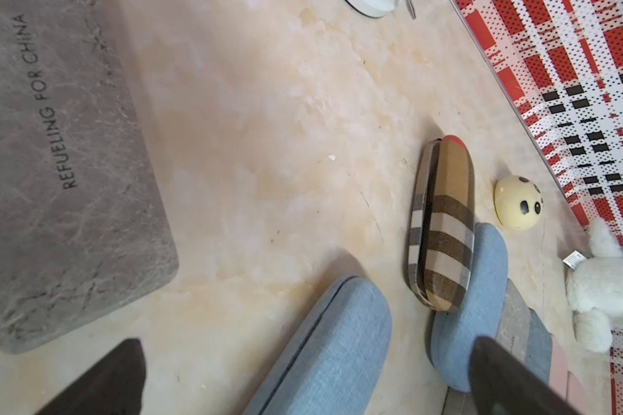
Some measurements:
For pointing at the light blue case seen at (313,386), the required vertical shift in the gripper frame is down.
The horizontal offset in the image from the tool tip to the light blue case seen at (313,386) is 0.5 cm to the right.
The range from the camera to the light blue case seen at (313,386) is 19.0 cm.
